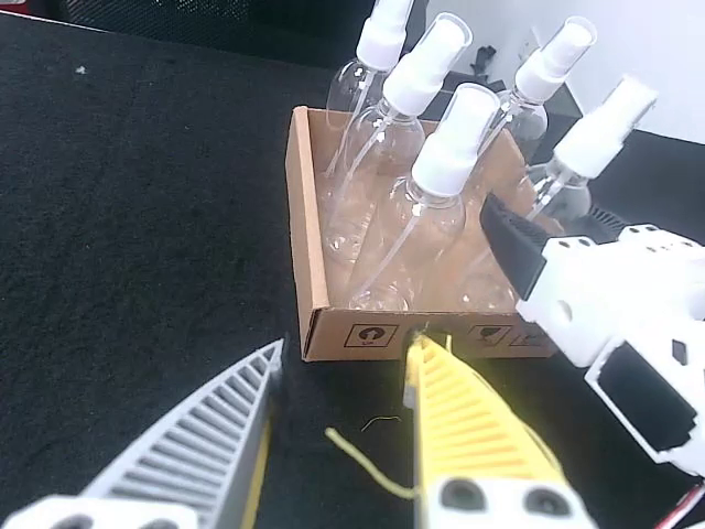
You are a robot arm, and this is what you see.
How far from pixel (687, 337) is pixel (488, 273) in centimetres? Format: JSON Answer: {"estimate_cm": 16.9}
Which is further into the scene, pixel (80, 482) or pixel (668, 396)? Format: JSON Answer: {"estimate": "pixel (80, 482)"}
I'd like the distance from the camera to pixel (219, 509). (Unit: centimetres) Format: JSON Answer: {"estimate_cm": 7.7}
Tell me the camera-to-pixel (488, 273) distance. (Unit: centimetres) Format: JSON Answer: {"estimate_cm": 33.7}
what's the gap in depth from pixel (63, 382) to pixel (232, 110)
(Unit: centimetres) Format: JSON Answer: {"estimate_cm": 15.2}
